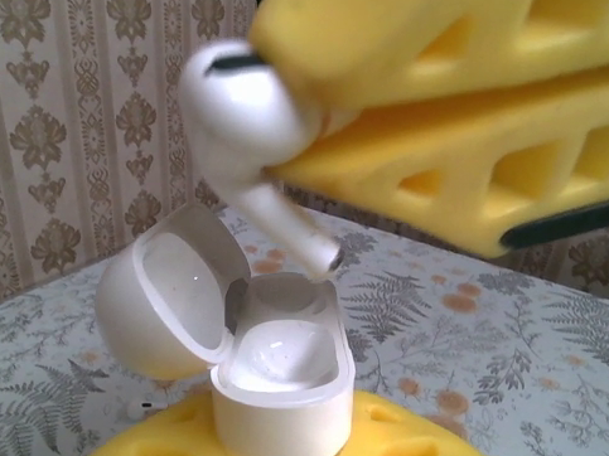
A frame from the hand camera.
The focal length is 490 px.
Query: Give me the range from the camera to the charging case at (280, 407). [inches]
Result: 2.4in.
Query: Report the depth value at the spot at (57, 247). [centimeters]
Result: 59.9cm.
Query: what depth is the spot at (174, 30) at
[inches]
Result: 26.3in.
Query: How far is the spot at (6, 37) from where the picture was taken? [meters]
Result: 0.487m.
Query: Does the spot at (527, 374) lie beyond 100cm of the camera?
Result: No.
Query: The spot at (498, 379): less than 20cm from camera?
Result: No.
